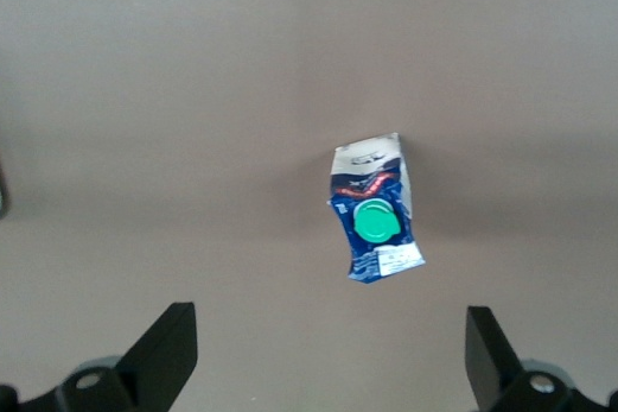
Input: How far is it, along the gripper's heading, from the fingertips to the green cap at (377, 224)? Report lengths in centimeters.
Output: The approach-axis offset between the TCP and the green cap at (377, 224) is 19 centimeters.
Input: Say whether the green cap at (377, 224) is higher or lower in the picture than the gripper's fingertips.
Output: In the picture, the green cap at (377, 224) appears higher than the gripper's fingertips.
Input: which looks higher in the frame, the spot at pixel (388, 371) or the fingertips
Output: In the frame, the fingertips appear higher than the spot at pixel (388, 371).
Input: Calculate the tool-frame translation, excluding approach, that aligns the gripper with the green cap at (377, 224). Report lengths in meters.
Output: The in-plane displacement from the gripper axis to the green cap at (377, 224) amounts to 0.02 meters to the right and 0.02 meters down.
